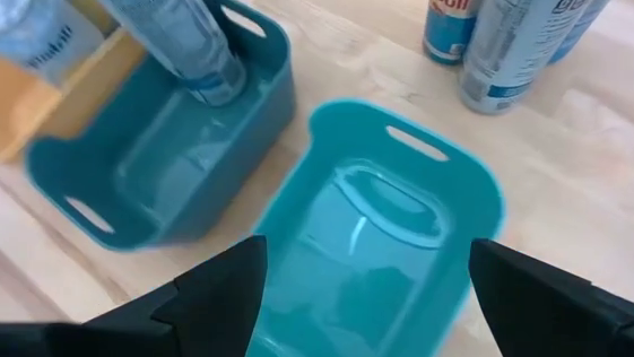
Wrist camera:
Operator: The surface at (491, 14) vs the teal tray at (311, 194), which is nearer the lens?
Robot: surface at (491, 14)
Operator: From the camera, how far is the surface at (404, 263) in cm? Leave out the unit.
Robot: 28.7
Operator: How far away does the surface at (105, 241) sit from the point where this was shot in cm? Leave out the unit.
Robot: 25.7
Operator: what depth is the surface at (538, 99) at
Answer in cm. Leave out the unit.
Robot: 30.7
Operator: Quick check: how far is the teal tray at (311, 194) from the surface at (313, 28) in cm? Leave out the unit.
Robot: 17.5
Operator: Distance of the surface at (313, 28) from the lens in cm? Leave out the unit.
Robot: 37.1
Operator: How far are the surface at (491, 14) and the surface at (300, 41) from each other in cm? Leave out the unit.
Robot: 19.6
